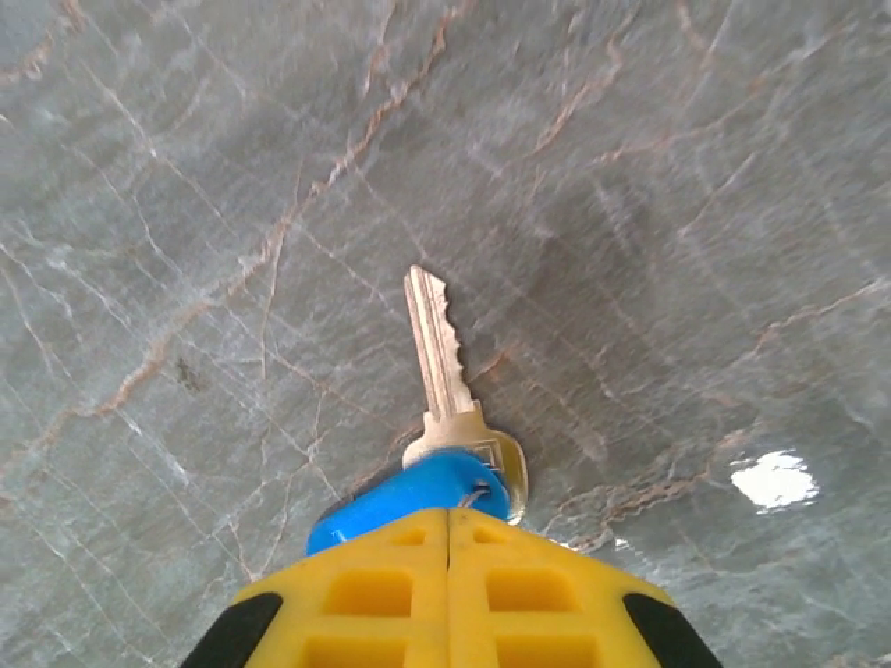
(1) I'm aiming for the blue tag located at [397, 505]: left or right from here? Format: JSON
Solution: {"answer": "left"}
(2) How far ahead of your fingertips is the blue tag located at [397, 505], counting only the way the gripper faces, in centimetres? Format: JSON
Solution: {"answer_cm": 1.3}
